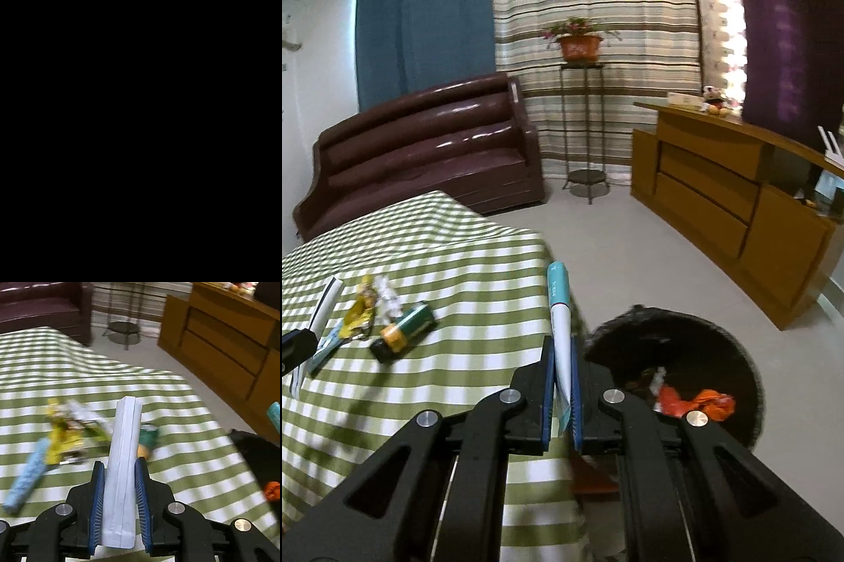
The white crumpled wrapper at (x=82, y=410) appears at a camera distance of 0.234 meters.
In camera coordinates, the long white folded packet at (x=123, y=455) has a depth of 0.120 meters.
The nearer to the camera, of point (x=109, y=521) and the crumpled yellow wrapper at (x=63, y=437), is point (x=109, y=521).
Relative to the camera, point (x=104, y=312) sits at a depth of 1.853 meters.
Going straight from the pale blue tube at (x=27, y=480) to the long white folded packet at (x=123, y=455) covers 0.100 meters.
Looking at the bin at (x=265, y=459) and the green bottle at (x=147, y=435), the camera sits closer to the green bottle.
The pale blue tube at (x=27, y=480) appears at a camera distance of 0.162 meters.
